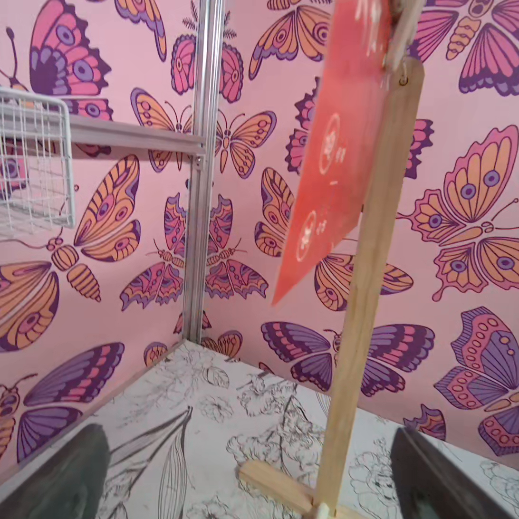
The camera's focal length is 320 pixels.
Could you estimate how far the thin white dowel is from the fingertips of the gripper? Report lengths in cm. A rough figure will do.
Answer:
37
